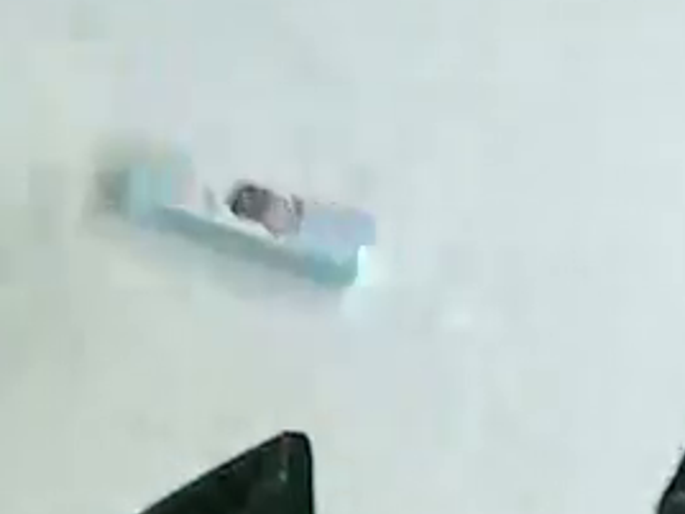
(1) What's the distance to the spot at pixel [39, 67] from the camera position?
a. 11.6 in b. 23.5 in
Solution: a. 11.6 in
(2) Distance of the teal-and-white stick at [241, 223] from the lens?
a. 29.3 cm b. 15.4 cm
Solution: a. 29.3 cm
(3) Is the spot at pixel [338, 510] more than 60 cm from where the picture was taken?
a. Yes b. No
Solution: b. No
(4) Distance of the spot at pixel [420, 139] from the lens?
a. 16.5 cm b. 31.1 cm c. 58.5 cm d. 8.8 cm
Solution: b. 31.1 cm
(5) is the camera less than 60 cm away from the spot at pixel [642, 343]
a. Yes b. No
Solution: a. Yes
